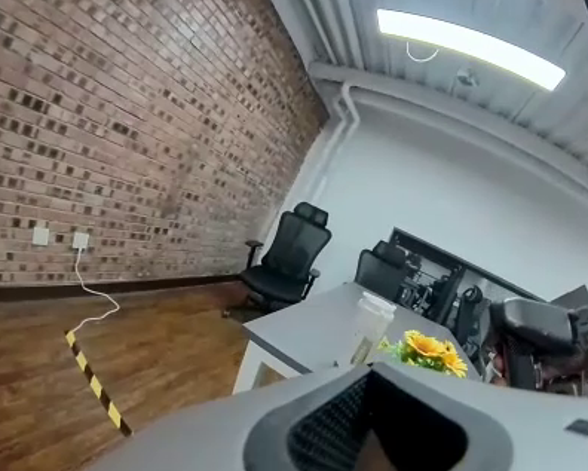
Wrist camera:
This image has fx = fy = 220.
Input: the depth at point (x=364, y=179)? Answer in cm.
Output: 244.7
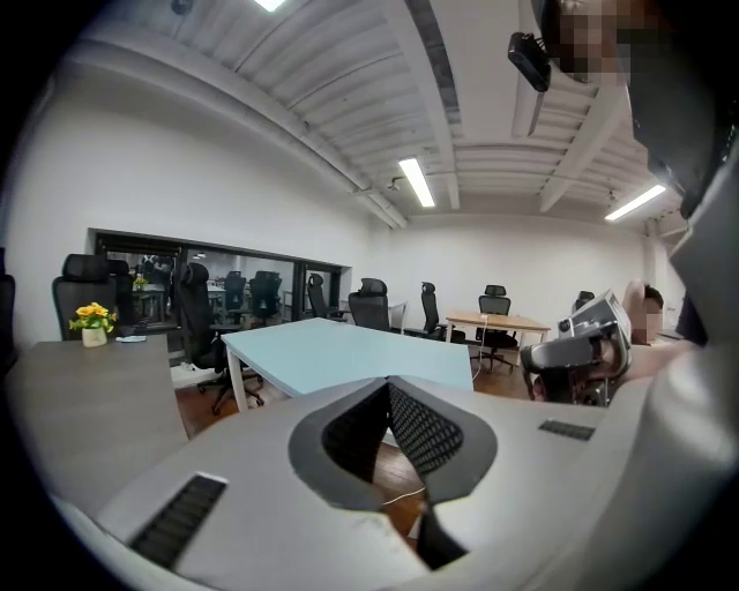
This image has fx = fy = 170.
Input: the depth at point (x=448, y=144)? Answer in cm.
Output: 150.5
